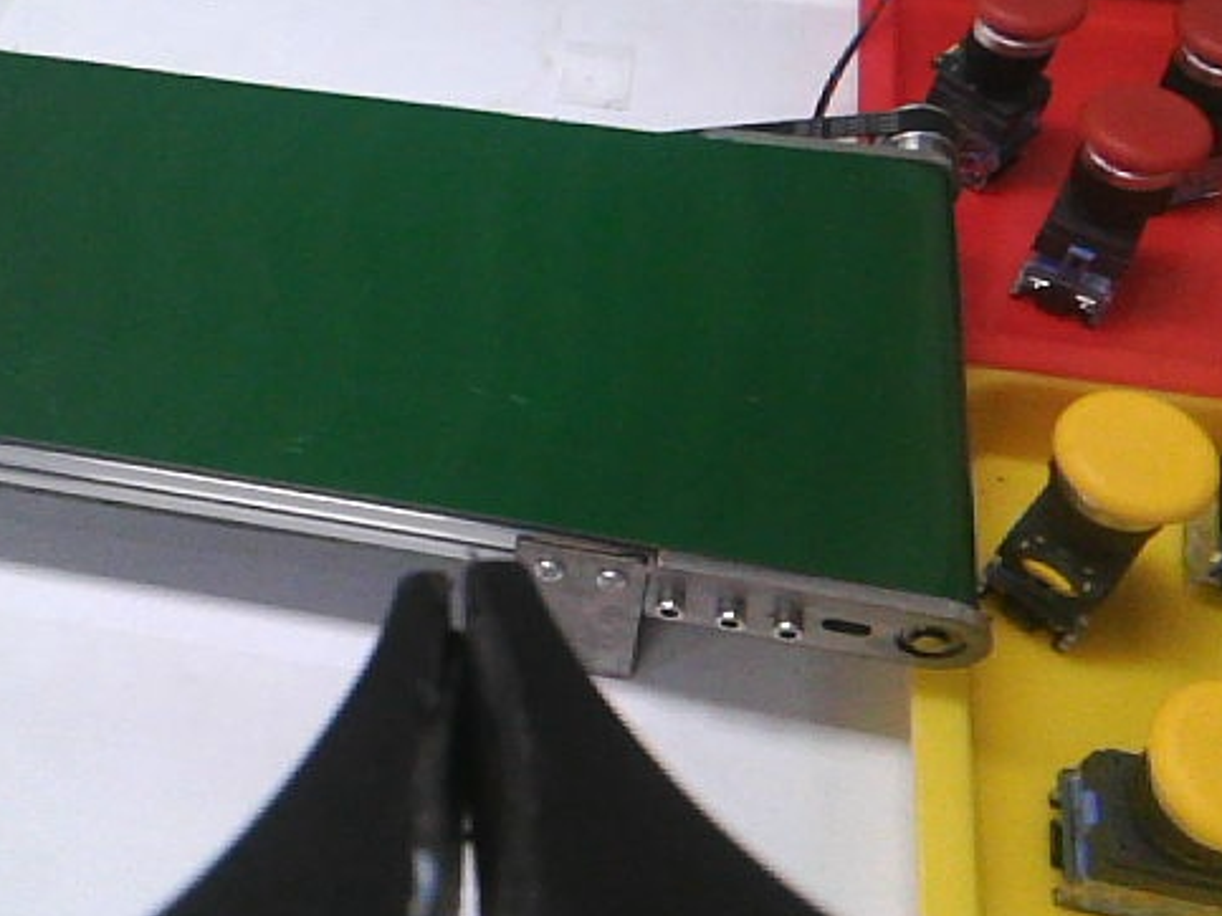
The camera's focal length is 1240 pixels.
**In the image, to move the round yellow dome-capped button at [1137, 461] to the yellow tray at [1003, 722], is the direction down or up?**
down

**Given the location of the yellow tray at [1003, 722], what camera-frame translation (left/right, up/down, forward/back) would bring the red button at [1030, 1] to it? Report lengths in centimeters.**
left by 4.1 centimeters, down by 21.7 centimeters and back by 7.3 centimeters

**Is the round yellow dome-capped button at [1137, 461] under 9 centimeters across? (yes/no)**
yes

